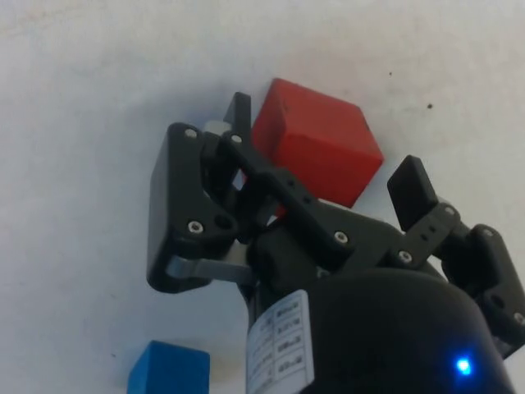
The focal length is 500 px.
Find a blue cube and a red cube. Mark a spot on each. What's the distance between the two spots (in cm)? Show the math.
Blue cube: pixel (168, 379), depth ≈ 36.5 cm
Red cube: pixel (316, 148), depth ≈ 21.4 cm
Difference across the image ≈ 17.7 cm
Depth difference = 36.5 - 21.4 = 15.1 cm
Distance = sqrt(difference across the image^2 + depth difference^2) = sqrt(17.7^2 + 15.1^2) = 23.3 cm
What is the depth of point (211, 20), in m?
0.230
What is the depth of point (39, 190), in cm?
28.3
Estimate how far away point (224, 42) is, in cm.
23.6
